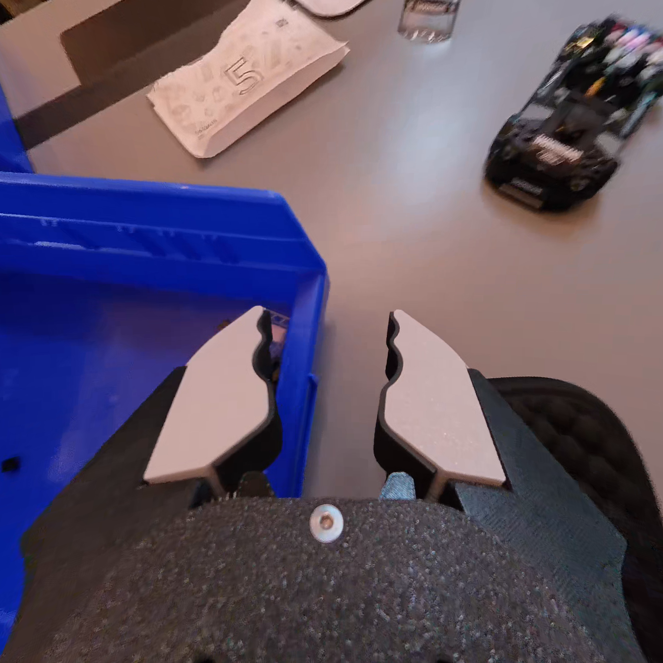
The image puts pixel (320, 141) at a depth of 0.242 meters.
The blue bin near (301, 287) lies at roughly 0.160 meters from the camera.
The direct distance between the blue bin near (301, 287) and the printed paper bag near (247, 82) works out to 0.237 meters.
